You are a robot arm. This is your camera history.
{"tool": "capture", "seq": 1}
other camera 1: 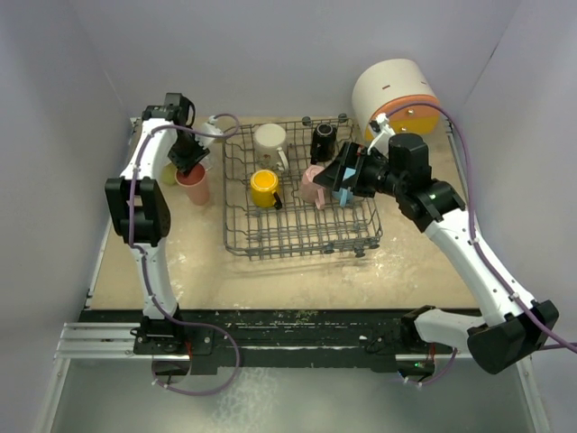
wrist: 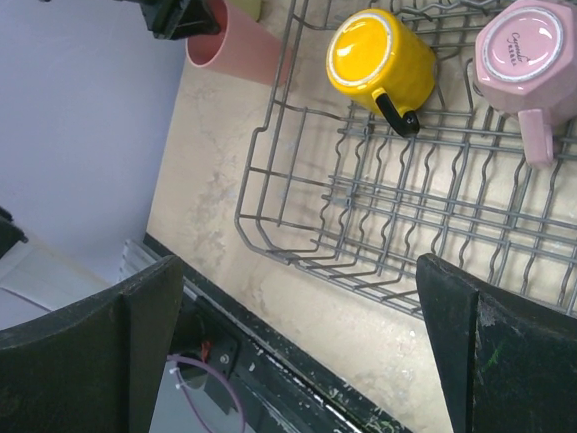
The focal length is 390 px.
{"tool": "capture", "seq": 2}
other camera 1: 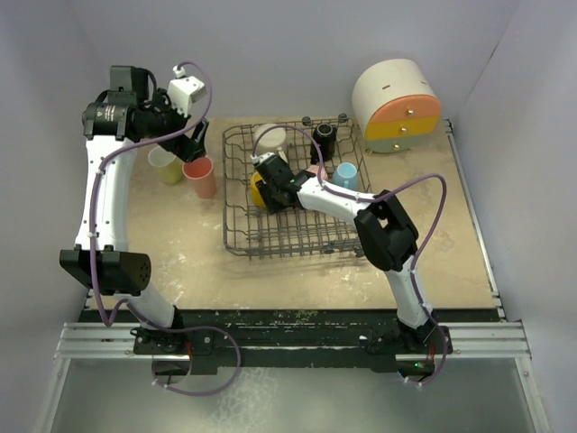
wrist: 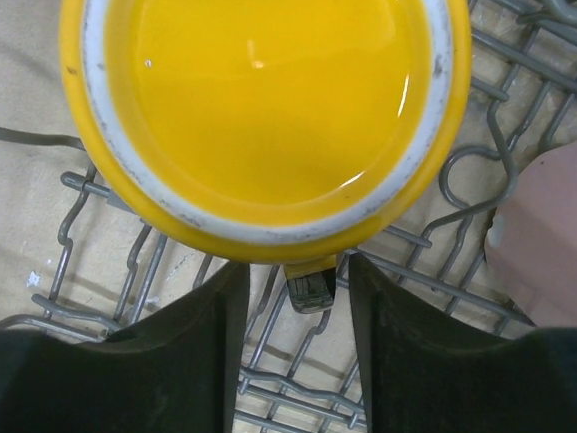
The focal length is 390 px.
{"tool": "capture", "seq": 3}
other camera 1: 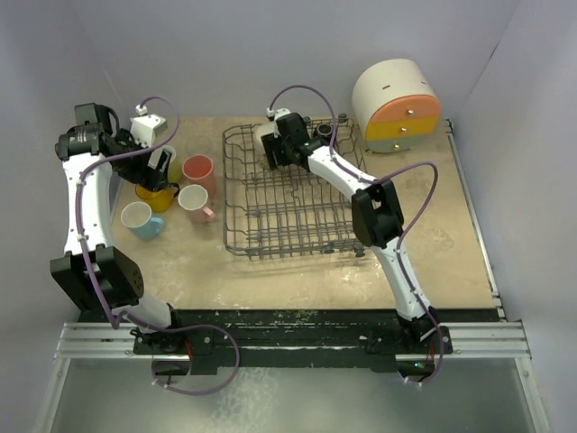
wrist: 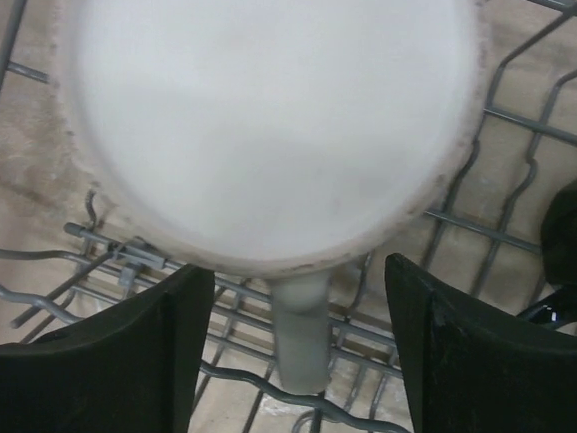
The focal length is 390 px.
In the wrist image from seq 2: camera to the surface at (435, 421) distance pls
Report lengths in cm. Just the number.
5.6
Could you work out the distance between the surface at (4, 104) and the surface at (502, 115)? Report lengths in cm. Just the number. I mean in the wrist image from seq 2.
21.0
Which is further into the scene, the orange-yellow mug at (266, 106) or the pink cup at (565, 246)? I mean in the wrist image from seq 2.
pink cup
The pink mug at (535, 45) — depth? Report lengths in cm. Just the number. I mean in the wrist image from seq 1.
24.6
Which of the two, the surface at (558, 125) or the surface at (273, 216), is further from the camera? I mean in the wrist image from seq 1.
surface at (273, 216)
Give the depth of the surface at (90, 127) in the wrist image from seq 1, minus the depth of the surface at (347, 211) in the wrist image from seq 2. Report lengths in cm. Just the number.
62.7
